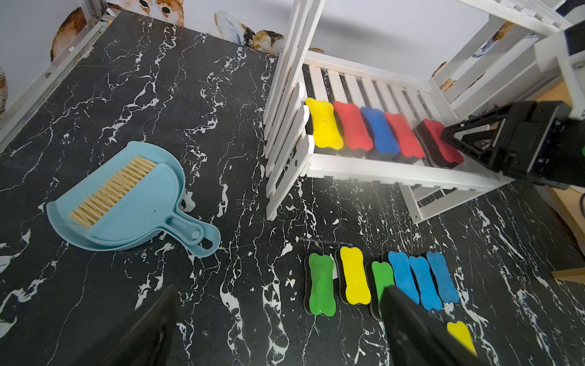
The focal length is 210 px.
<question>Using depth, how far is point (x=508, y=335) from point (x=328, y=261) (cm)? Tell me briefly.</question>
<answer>About 32.7 cm, straight-line.</answer>
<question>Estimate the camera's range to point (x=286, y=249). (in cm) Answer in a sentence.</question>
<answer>It's about 31.9 cm away.</answer>
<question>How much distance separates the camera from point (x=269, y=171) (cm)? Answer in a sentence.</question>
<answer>It's 35.6 cm away.</answer>
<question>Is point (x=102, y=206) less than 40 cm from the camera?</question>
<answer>yep</answer>
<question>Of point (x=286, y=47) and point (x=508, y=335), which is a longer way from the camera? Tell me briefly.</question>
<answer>Probably point (x=508, y=335).</answer>
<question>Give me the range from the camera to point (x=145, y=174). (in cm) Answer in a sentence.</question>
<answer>The camera is 29.0 cm from point (x=145, y=174).</answer>
